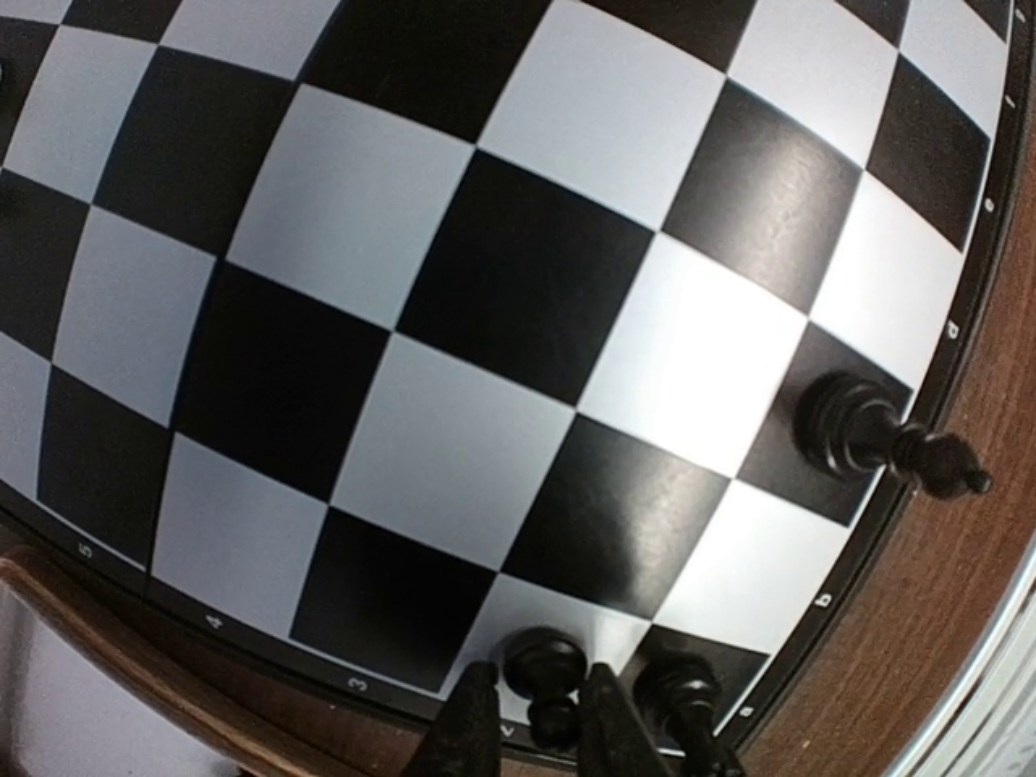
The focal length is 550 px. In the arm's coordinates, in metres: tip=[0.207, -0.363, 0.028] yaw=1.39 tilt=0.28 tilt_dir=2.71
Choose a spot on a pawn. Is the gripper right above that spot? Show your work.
Pawn: at (544, 662)
Going straight down, the gripper lands at: (538, 687)
Offset right in the picture ≈ 0.000 m
Offset up in the picture ≈ 0.009 m
Picture right, in the arm's axes = (cos(yaw), sin(yaw)) = (cos(1.39), sin(1.39)) = (0.180, 0.984)
Picture up, in the arm's axes = (-sin(yaw), cos(yaw)) = (-0.984, 0.180)
Move = offset right × picture right + offset up × picture up = 0.000 × (0.180, 0.984) + 0.009 × (-0.984, 0.180) = (-0.009, 0.002) m
New position = tip + move = (0.207, -0.363) + (-0.009, 0.002) = (0.198, -0.361) m
Length of the move = √((-0.009)² + 0.002²) = 0.009 m
Lined up (within 0.02 m)? 0.009 < 0.02, so yes
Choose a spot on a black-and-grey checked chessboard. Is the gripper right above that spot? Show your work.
Black-and-grey checked chessboard: at (423, 316)
Going straight down, the gripper lands at: (538, 687)
Offset right in the picture ≈ -0.018 m
Offset up in the picture ≈ 0.068 m
Picture right, in the arm's axes = (cos(yaw), sin(yaw)) = (cos(1.39), sin(1.39)) = (0.180, 0.984)
Picture up, in the arm's axes = (-sin(yaw), cos(yaw)) = (-0.984, 0.180)
Move = offset right × picture right + offset up × picture up = -0.018 × (0.180, 0.984) + 0.068 × (-0.984, 0.180) = (-0.070, -0.005) m
New position = tip + move = (0.207, -0.363) + (-0.070, -0.005) = (0.137, -0.368) m
Length of the move = √((-0.070)² + (-0.005)²) = 0.070 m
Lined up (within 0.02 m)? 0.070 ≥ 0.02, so no
